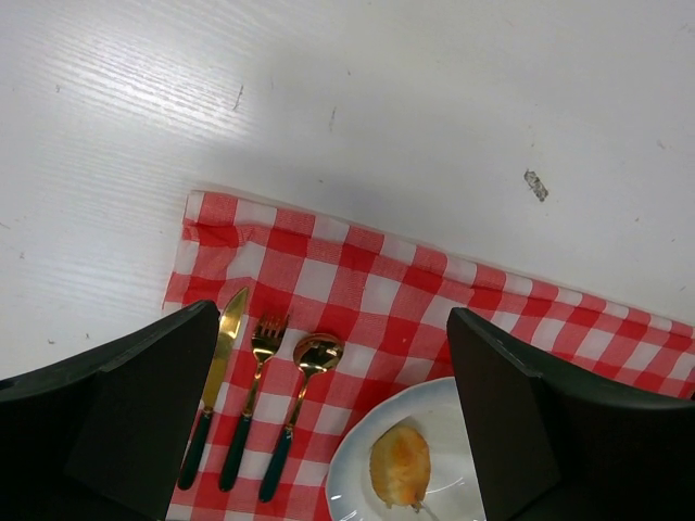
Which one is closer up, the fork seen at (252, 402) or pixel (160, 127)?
Pixel (160, 127)

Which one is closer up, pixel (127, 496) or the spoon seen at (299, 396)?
Pixel (127, 496)

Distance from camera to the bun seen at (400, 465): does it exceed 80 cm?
No

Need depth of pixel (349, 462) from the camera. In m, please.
About 0.359 m

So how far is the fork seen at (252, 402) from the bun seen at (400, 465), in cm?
About 13.5 cm

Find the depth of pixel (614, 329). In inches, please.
About 15.7 in

